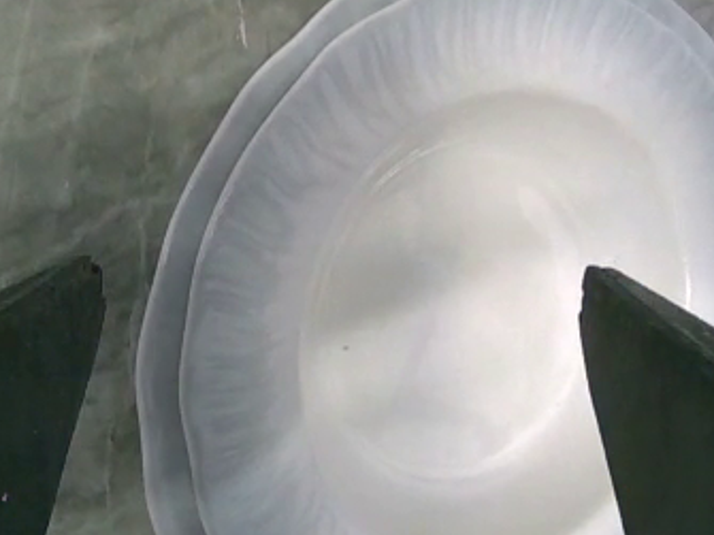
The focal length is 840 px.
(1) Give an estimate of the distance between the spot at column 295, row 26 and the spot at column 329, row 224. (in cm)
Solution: 6.1 cm
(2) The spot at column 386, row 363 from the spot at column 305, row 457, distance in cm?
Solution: 4.4 cm
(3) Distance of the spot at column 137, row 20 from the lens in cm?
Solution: 19.7 cm
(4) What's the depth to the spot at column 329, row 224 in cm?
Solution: 19.0 cm
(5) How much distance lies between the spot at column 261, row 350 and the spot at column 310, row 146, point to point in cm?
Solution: 4.4 cm
